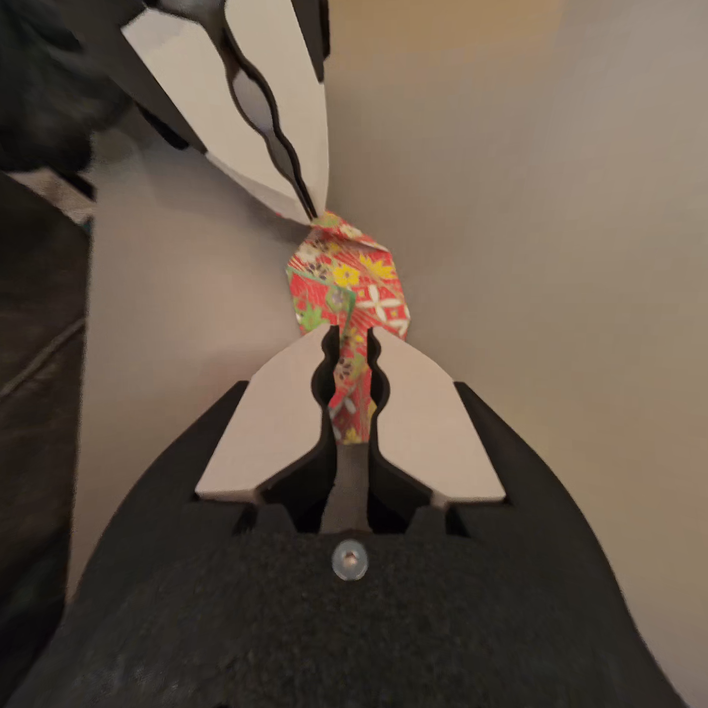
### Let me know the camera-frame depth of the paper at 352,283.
18.4 centimeters

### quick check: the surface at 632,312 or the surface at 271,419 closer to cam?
the surface at 271,419

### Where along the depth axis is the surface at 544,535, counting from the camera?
5.7 centimeters

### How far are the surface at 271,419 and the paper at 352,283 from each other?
12.3 centimeters

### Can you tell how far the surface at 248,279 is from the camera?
19.2 centimeters

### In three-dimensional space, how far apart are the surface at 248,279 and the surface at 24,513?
20.4 centimeters

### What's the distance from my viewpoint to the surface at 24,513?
18.7 centimeters

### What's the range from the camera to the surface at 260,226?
20.0 centimeters

